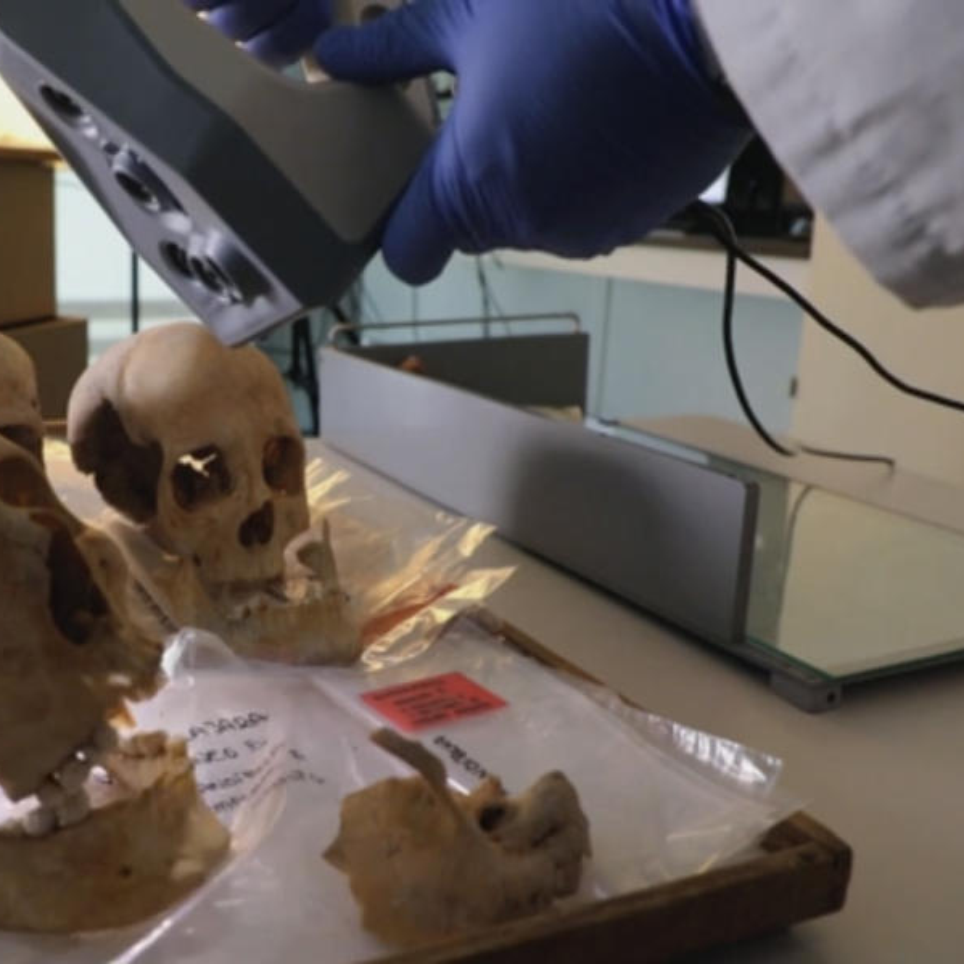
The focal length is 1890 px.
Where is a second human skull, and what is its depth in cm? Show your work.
Pixel: (195, 449)
Edges: (115, 346), (282, 572)
Apparent size = √((282 - 115)² + (572 - 346)²) = 281 px
Actual size ≈ 14.1 cm
Distance from the camera = focal length × actual size / apparent size = 1890 × 14.1 / 281 = 94.8 cm
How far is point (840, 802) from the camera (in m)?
0.793
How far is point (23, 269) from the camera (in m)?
1.607
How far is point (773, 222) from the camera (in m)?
1.615
